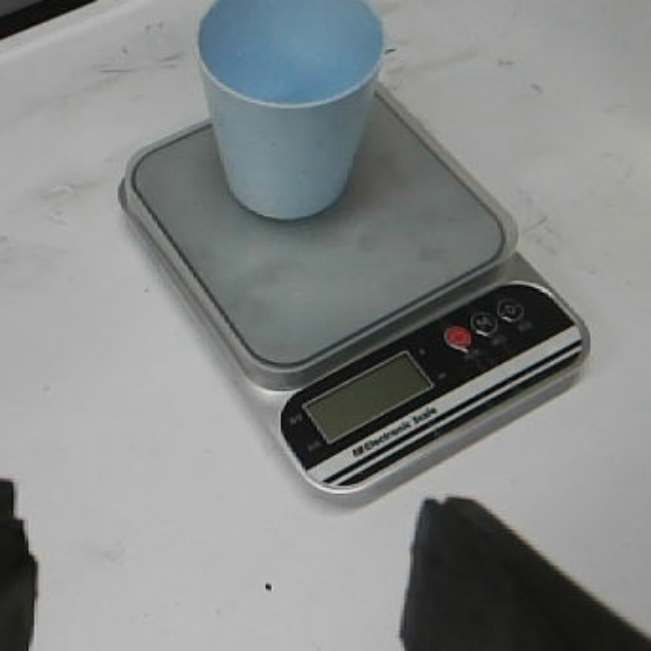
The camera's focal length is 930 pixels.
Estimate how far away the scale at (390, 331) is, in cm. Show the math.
Real size ≈ 14.4 cm
Edge pixels: (225, 352), (479, 186)
Apparent size = √((479 - 225)² + (352 - 186)²) = 303 px
Distance = focal length × real size / apparent size = 930 × 14.4 / 303 = 44.2 cm
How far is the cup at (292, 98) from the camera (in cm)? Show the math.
Real size ≈ 6.4 cm
Edge pixels: (207, 98), (371, 98)
Apparent size = 371 - 207 = 164 px
Distance = focal length × real size / apparent size = 930 × 6.4 / 164 = 36.3 cm
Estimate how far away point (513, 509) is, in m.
0.39
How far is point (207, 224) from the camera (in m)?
0.42
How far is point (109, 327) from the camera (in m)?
0.44
